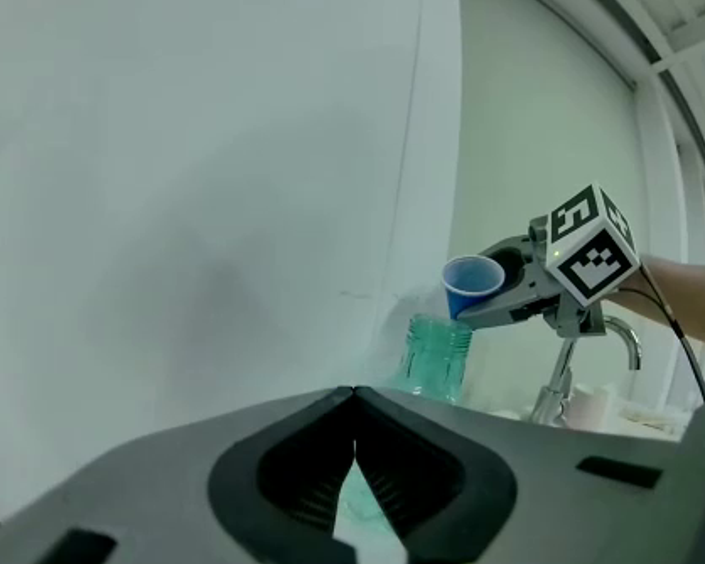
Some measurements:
> Check if the point at (x=321, y=53) is closer to camera than the point at (x=154, y=122). (Y/N)
N
> So how far away from us is the point at (x=422, y=318) in this picture (cm)?
25.4
> What's the z-distance of the point at (x=373, y=78) from the camera (cm)?
33.1
> depth of the point at (x=145, y=141)
Give it in cm.
27.0
> How much distance separates the camera from the point at (x=245, y=193) (cm)?
30.8
> What distance separates the point at (x=435, y=43) from the camera (cm)?
34.9
